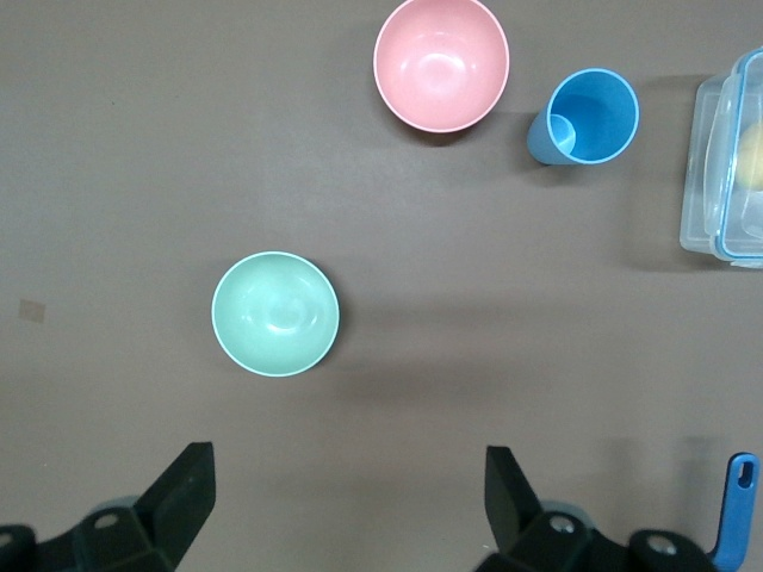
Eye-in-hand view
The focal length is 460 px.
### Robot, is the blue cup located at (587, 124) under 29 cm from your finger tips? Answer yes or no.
No.

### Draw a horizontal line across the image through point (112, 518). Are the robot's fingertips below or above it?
Above.

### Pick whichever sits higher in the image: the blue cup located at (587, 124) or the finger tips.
The blue cup located at (587, 124).

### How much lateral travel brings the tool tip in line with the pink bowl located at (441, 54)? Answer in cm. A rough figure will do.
7 right

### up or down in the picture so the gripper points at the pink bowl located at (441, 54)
up

